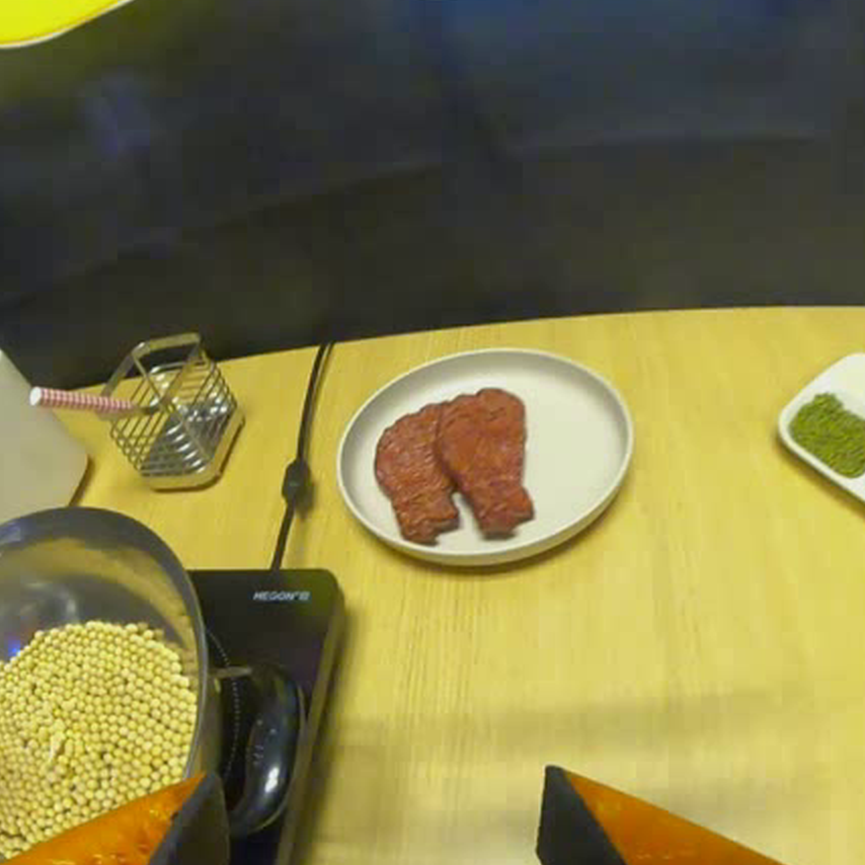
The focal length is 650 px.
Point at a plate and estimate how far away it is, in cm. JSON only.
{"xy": [580, 414], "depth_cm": 45.8}
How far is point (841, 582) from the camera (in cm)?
31.1
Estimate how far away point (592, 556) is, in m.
0.381
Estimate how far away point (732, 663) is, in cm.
30.4
